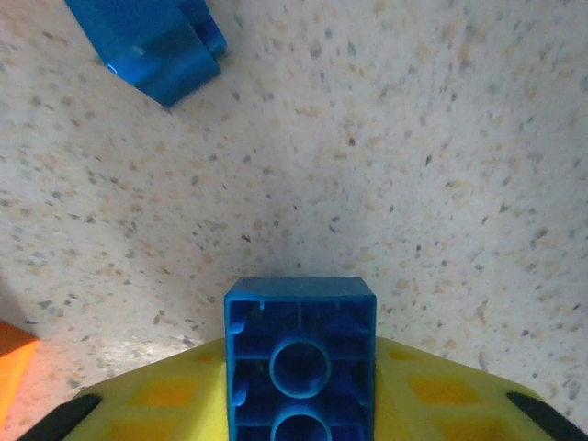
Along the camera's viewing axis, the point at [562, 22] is 9.7cm out.
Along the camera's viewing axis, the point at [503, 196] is 10.0cm out.
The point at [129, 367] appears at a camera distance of 10.9cm.
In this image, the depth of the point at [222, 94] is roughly 10.3cm.
